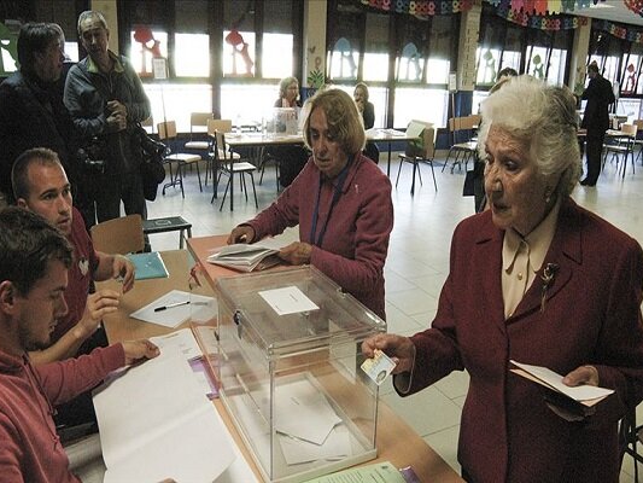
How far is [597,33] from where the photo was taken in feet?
42.0

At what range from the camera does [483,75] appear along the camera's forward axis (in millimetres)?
11710

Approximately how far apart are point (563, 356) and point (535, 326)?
85 mm

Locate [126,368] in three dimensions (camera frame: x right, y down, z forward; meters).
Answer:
(-0.59, 0.39, 1.77)

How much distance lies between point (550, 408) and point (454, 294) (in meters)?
0.38

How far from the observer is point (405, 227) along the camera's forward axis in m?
6.30

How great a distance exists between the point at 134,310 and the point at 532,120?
66.5 inches

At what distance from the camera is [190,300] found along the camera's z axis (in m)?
2.36

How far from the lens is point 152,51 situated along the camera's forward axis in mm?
8441

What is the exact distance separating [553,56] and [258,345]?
13.1 m

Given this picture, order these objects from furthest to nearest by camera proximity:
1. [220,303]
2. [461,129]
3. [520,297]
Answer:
[461,129] → [220,303] → [520,297]

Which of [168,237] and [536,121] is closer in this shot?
[536,121]

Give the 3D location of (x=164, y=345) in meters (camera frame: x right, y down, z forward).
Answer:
(-0.52, 0.34, 1.92)

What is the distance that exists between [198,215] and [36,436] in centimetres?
549

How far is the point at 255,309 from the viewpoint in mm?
1458

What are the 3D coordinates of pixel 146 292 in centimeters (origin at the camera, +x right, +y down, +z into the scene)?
(-75, 22, 252)

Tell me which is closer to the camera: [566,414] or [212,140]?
[566,414]

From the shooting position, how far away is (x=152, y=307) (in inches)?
91.6

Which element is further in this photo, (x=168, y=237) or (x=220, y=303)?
(x=168, y=237)

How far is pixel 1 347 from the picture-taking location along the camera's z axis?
113 centimetres

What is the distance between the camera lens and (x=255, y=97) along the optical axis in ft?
31.2

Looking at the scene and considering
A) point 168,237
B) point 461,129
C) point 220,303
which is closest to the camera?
point 220,303

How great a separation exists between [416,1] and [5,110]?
8587 mm
